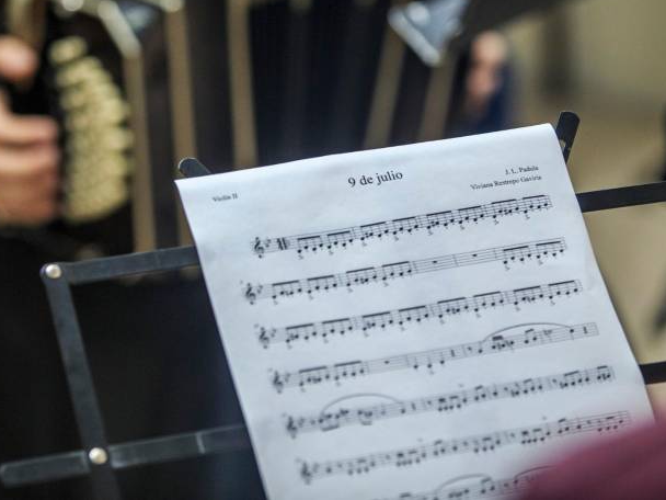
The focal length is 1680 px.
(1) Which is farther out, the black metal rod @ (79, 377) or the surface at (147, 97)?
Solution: The surface at (147, 97)
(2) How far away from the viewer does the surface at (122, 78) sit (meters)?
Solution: Roughly 1.3 metres
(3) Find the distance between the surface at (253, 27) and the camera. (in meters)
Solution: Roughly 1.4 metres
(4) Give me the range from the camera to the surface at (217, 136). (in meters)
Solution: Roughly 1.4 metres
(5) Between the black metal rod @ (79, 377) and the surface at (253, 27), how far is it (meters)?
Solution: Roughly 0.5 metres
